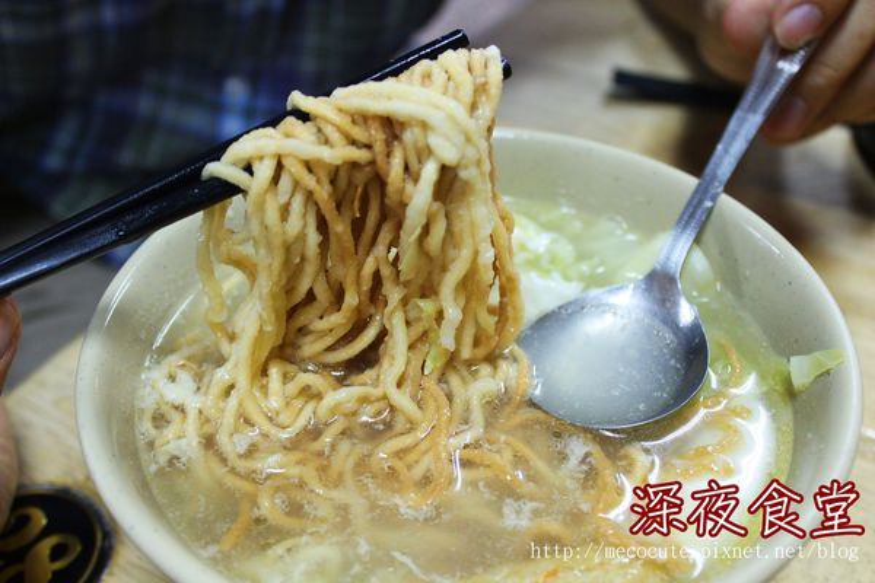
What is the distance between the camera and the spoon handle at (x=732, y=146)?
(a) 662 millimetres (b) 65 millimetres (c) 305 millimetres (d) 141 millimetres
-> c
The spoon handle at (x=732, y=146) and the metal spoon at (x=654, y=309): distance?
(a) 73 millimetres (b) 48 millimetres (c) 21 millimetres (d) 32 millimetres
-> b
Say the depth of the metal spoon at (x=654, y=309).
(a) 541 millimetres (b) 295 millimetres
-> b
